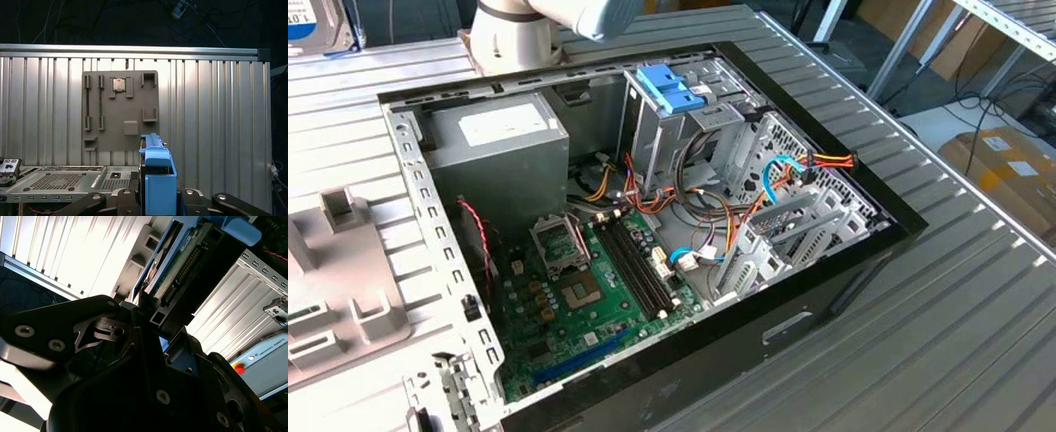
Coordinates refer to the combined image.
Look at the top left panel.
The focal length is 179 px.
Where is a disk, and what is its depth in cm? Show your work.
Location: (158, 180)
Edges: (138, 174), (177, 174)
Span in pixels = 177 - 138 = 39 px
Actual span ~ 2.5 cm
Distance from the camera = focal length * actual span / span in pixels = 179 * 2.5 / 39 = 11.5 cm
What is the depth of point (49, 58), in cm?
48.9
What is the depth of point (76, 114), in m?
0.488
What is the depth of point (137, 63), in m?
0.502
